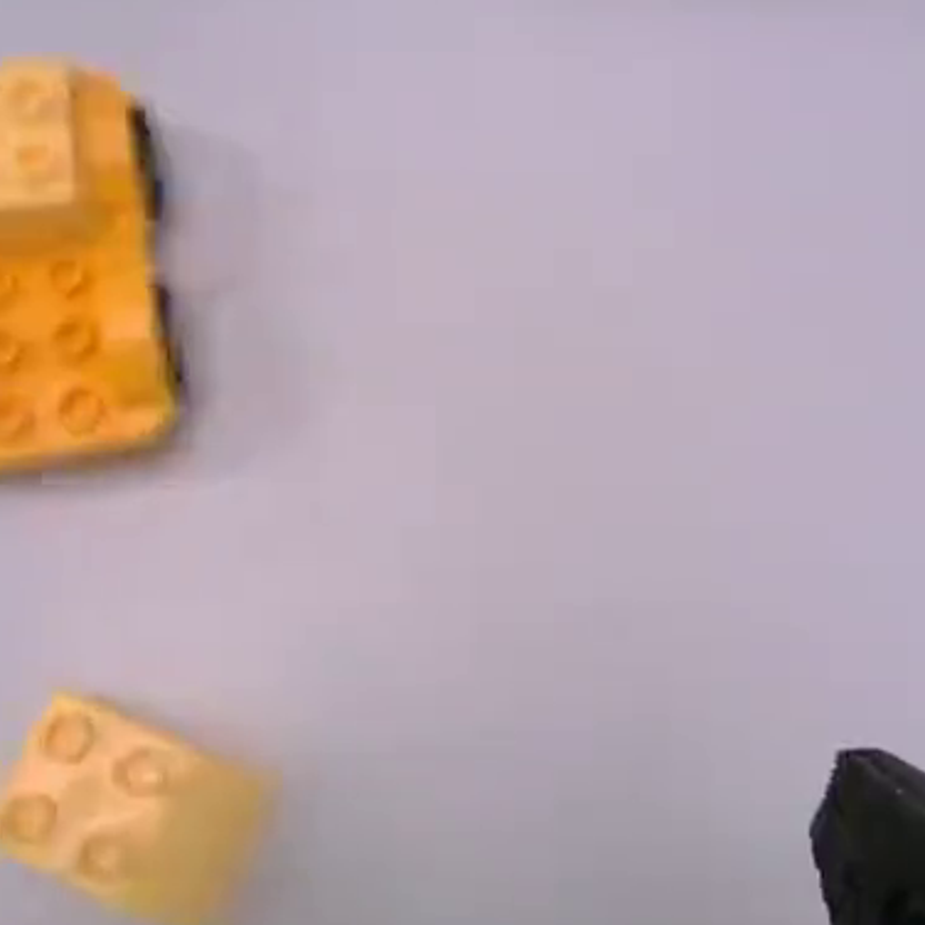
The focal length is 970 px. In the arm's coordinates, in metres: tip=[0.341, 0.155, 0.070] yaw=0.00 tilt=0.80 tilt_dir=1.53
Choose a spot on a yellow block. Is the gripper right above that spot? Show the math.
Yellow block: at (99, 808)
Going straight down, the gripper lands at: (349, 810)
Error right in the image ≈ -0.046 m
Error up in the image ≈ 0.001 m
Image right, in the arm's axes = (cos(yaw), sin(yaw)) = (cos(0.00), sin(0.00)) = (1.000, 0.000)
Image up, in the arm's axes = (-sin(yaw), cos(yaw)) = (0.000, 1.000)
Move = error right × image right + error up × image up = -0.046 × (1.000, 0.000) + 0.001 × (0.000, 1.000) = (-0.046, 0.001) m
Target = tip + move = (0.341, 0.155) + (-0.046, 0.001) = (0.295, 0.156) m
Distance to move = √((-0.046)² + 0.001²) = 0.046 m
Lined up (within 0.02 m)? 0.046 ≥ 0.02, so no
